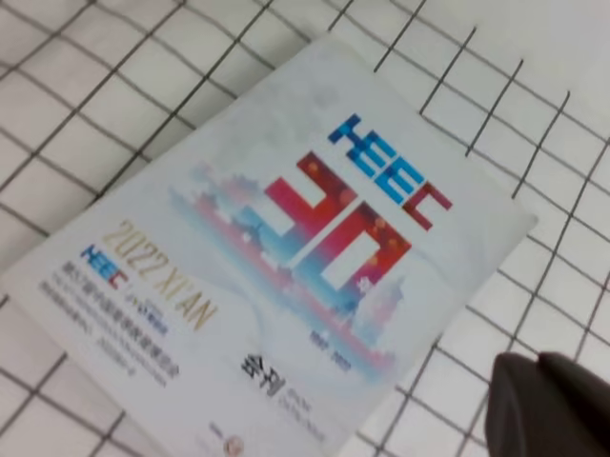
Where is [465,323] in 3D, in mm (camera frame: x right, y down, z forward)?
(119, 54, 405)

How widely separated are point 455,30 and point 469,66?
3.3 centimetres

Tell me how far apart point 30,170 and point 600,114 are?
442 mm

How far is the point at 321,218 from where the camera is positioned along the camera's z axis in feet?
1.288

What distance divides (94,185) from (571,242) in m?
0.350

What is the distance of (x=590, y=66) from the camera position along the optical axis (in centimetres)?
46.6

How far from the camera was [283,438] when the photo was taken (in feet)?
1.118

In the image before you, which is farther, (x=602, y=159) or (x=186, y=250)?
(x=602, y=159)

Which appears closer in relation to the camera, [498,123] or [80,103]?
[80,103]

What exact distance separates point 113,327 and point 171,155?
117 mm

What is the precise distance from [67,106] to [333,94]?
0.601ft

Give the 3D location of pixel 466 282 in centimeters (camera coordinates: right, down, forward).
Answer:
(12.0, 2.6, 40.8)

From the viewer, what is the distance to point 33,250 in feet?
1.115

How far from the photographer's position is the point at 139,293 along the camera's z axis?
1.137ft

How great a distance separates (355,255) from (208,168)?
114 millimetres

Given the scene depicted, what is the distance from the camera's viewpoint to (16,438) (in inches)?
12.50

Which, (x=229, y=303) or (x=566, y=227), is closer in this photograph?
(x=229, y=303)

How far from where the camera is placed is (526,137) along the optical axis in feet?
1.543

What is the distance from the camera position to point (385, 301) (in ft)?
1.264

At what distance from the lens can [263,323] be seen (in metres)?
0.360

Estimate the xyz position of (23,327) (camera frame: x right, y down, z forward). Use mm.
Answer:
(-156, 47, 336)
